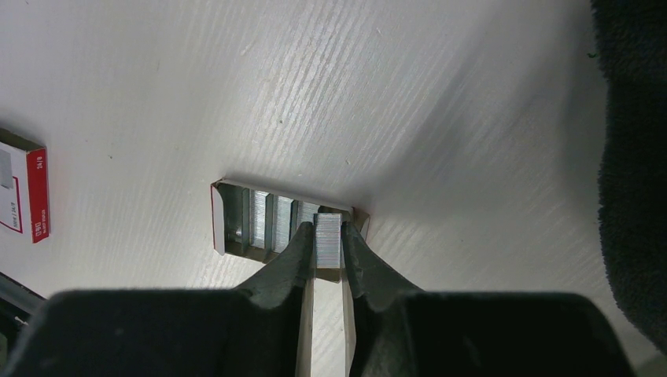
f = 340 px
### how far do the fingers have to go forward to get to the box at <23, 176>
0.045 m.

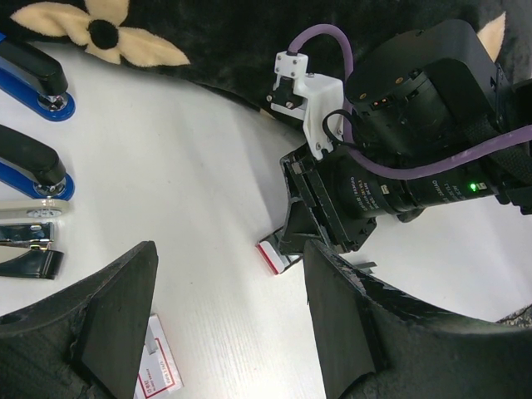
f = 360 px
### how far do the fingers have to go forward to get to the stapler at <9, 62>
0.223 m.

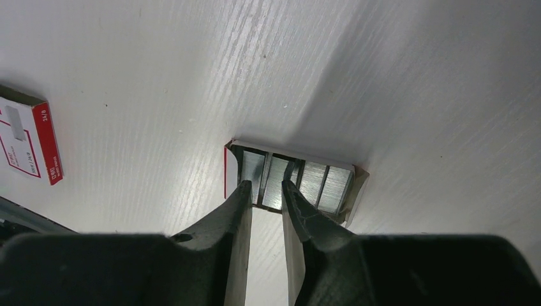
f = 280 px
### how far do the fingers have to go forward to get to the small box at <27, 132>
0.042 m.

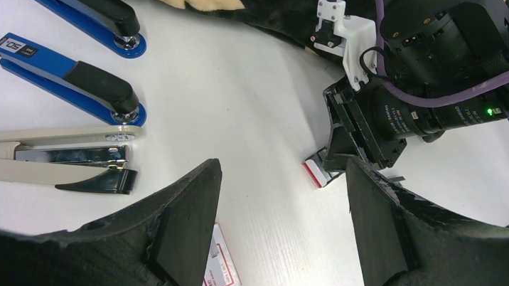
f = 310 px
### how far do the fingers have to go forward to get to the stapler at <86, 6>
0.221 m.

